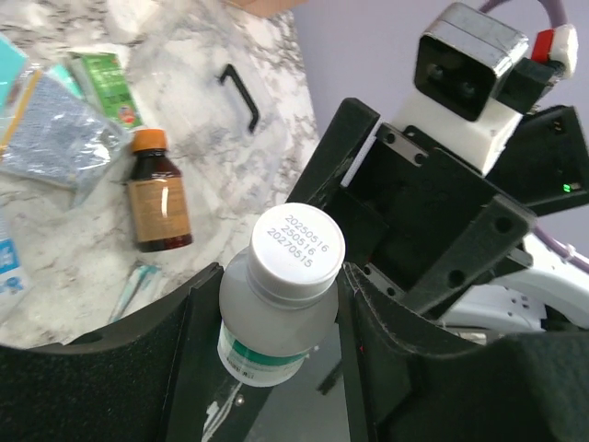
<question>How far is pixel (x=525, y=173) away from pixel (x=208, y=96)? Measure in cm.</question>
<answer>Approximately 32.8 cm.</answer>
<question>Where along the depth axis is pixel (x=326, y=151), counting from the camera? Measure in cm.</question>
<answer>Approximately 19.5 cm.</answer>
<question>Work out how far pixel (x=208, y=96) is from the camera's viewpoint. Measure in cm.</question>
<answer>Approximately 41.0 cm.</answer>
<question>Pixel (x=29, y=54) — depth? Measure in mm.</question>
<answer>Approximately 242 mm.</answer>
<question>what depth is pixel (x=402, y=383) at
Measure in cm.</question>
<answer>Approximately 5.4 cm.</answer>
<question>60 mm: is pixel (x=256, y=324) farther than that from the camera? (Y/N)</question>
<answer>Y.</answer>
